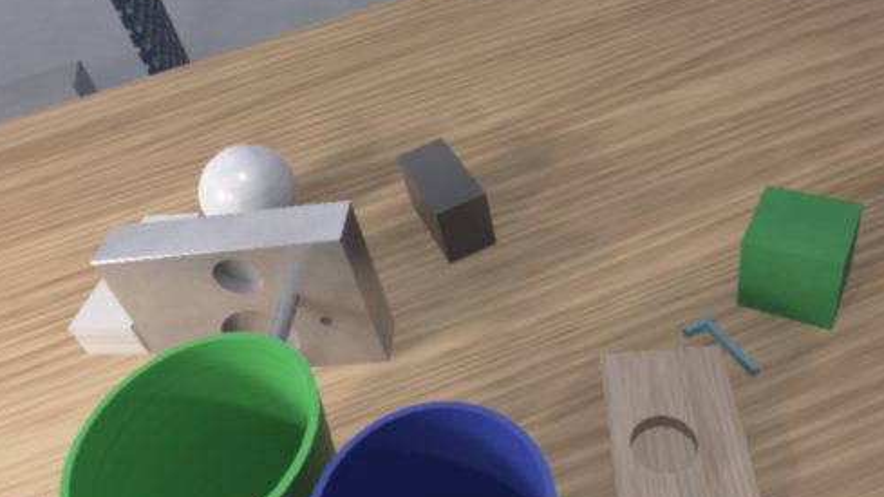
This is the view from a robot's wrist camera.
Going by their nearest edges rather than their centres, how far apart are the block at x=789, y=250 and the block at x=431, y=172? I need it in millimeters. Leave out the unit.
127
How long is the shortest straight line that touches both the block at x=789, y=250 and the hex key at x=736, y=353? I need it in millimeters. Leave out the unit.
16
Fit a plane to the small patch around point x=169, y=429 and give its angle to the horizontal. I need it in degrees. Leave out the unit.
82
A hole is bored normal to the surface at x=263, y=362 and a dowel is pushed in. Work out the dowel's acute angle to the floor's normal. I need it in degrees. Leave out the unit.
83
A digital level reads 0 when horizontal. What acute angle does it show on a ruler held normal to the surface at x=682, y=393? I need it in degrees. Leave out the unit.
90
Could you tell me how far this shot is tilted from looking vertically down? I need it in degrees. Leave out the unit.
48
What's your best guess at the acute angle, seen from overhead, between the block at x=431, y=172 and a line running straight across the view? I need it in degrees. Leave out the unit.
68
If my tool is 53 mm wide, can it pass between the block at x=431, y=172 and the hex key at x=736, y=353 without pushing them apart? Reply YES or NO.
YES
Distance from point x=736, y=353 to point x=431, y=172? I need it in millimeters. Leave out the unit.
181
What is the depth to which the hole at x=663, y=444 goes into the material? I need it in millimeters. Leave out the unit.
8
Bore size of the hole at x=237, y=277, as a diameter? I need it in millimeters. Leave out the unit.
22
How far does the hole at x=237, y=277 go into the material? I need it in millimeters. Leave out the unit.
7
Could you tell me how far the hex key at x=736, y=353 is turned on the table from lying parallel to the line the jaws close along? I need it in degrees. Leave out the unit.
65
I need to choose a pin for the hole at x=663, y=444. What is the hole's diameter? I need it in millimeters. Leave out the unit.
25
